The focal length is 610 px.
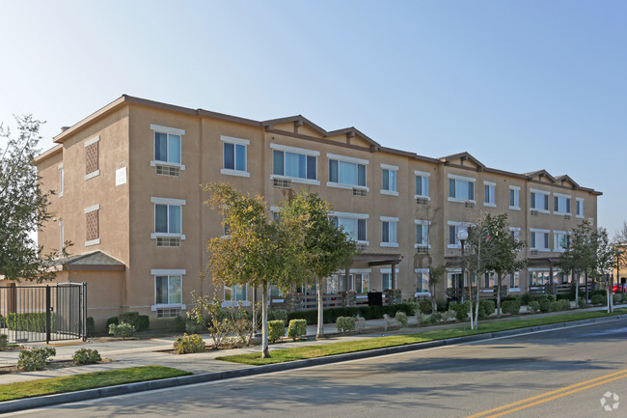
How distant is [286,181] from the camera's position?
31.8 metres

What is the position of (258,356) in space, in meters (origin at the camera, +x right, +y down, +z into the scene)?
(-1.52, 4.04, 16.66)

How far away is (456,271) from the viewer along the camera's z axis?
4188 cm

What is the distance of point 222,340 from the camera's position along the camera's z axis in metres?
19.7

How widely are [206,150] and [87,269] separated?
7.62 meters

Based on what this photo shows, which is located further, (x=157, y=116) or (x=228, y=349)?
(x=157, y=116)

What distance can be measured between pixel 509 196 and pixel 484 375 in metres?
35.5

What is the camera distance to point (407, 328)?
25484mm

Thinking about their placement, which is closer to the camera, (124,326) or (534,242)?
(124,326)

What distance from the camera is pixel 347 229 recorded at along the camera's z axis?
3469 centimetres

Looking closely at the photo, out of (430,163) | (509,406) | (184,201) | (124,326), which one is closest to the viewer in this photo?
(509,406)

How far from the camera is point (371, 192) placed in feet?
119

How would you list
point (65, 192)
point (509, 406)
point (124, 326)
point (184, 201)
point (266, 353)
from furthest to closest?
point (65, 192) > point (184, 201) > point (124, 326) > point (266, 353) > point (509, 406)

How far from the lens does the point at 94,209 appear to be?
29.6 meters

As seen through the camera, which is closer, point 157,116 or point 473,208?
point 157,116

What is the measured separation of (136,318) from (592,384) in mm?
18490

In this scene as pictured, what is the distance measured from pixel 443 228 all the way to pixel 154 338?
23011 mm

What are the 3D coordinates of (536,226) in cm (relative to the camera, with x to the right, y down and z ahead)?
(1808, 141, 4928)

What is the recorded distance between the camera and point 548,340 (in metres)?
20.7

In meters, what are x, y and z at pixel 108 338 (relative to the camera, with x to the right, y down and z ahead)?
(-8.01, 5.05, 23.80)

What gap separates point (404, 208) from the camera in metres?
38.4

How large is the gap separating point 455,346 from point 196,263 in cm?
1338

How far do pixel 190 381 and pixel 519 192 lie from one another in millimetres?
39576
